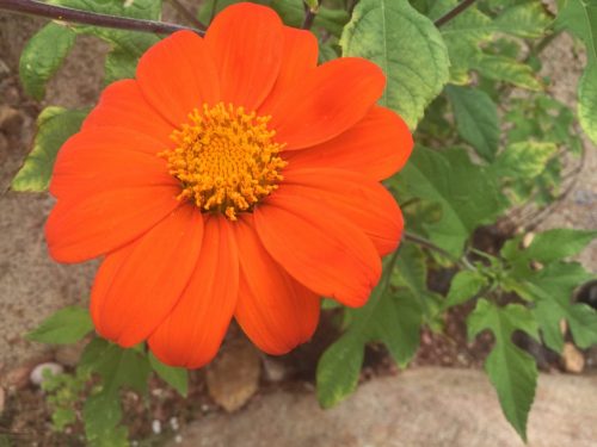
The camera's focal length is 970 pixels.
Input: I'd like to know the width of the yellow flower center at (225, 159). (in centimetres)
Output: ~2.5cm.
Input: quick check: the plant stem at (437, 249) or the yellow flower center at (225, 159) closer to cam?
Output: The yellow flower center.
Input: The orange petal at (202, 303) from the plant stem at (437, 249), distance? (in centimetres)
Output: ~9.4cm.
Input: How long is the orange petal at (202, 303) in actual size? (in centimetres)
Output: ~3.0cm.
